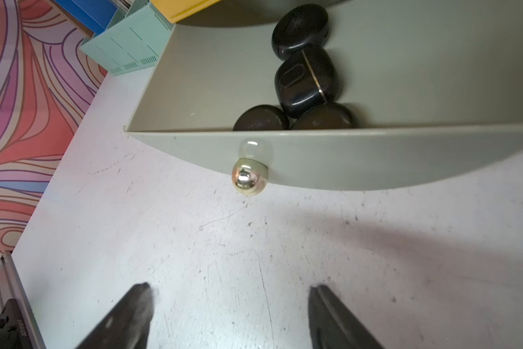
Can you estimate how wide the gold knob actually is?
Looks like 22 mm.
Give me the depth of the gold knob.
Roughly 135 mm.
